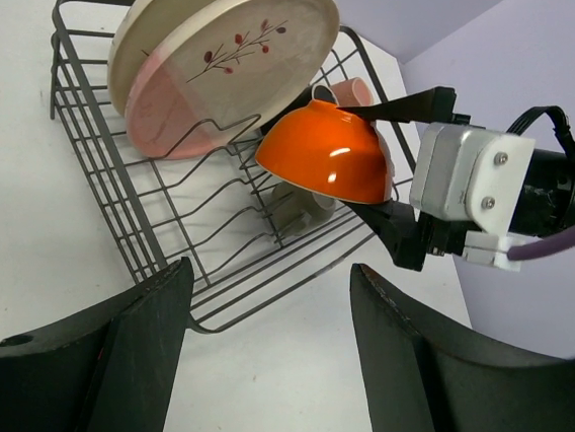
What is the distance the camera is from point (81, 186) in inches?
13.45

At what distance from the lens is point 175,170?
0.41 meters

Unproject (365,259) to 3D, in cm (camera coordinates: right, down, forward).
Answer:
(11.8, 6.5, 59.6)

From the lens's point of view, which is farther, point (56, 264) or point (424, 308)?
point (56, 264)

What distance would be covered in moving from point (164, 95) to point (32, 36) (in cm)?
15.8

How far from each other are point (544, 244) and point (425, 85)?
2.751ft

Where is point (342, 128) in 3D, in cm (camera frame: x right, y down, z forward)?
(4.0, -6.4, 28.9)

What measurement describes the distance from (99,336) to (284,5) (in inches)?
11.11

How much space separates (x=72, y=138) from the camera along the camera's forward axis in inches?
13.55

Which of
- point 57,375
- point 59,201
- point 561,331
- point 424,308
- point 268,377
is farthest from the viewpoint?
point 561,331

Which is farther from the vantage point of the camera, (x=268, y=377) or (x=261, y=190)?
(x=261, y=190)

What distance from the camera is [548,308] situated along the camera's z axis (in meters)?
0.72

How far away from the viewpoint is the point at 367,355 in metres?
0.12

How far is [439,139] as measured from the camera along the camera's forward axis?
0.592 ft

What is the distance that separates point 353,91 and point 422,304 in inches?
17.03

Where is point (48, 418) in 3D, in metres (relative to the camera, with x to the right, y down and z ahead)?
(-0.038, 0.032, 0.062)

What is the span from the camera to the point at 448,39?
0.87m

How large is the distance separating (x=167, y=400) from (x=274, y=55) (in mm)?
301

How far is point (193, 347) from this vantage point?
0.37m

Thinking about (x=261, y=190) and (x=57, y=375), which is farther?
(x=261, y=190)

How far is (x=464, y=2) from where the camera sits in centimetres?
77.9

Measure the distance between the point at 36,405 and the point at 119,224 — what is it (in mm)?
284

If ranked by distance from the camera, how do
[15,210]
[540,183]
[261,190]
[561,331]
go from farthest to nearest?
1. [561,331]
2. [261,190]
3. [15,210]
4. [540,183]
